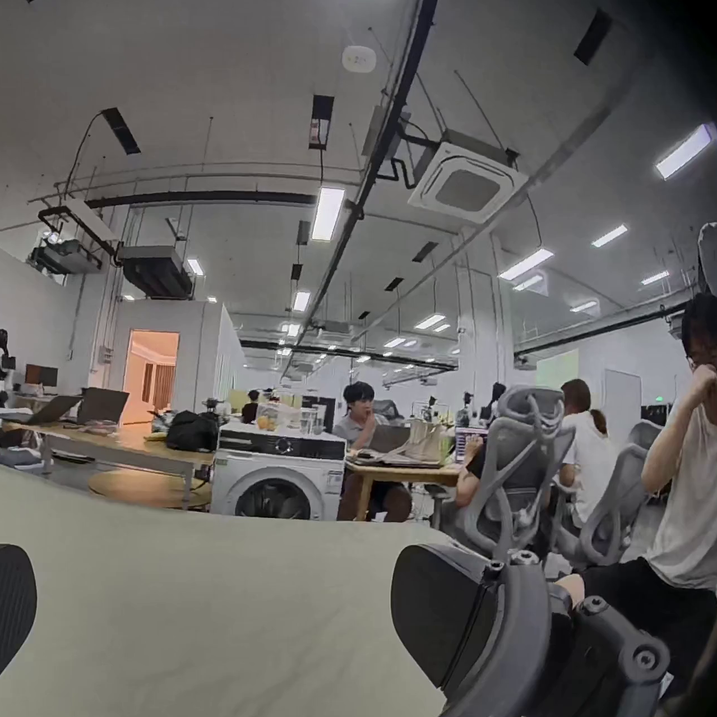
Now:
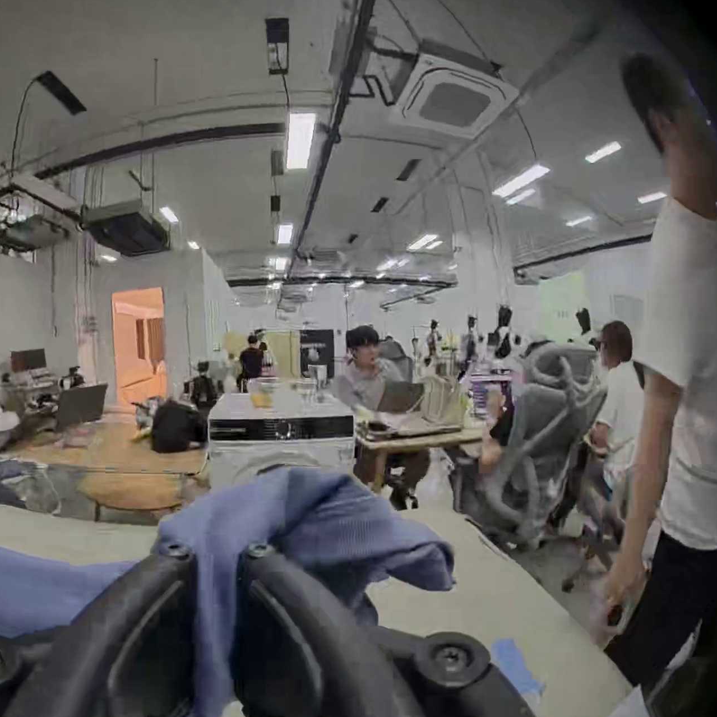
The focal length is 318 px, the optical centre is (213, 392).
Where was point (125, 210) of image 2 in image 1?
[158, 253]
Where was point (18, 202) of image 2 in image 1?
[62, 225]
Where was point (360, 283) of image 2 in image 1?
[366, 359]
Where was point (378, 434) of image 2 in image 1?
[366, 461]
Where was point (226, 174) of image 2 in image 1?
[255, 237]
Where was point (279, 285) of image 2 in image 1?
[288, 352]
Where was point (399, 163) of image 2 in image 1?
[417, 245]
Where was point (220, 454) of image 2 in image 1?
[225, 461]
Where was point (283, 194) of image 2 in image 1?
[304, 264]
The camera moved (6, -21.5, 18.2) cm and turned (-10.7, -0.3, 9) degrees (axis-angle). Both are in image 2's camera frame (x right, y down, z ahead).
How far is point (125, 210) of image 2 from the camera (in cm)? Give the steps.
Same point in image 1: (158, 253)
Lens distortion: too large to triangulate
Depth by eye ~ 447.5 cm
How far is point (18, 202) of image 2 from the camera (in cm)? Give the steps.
Same point in image 1: (62, 225)
Lens distortion: too large to triangulate
Depth by eye ~ 410.6 cm
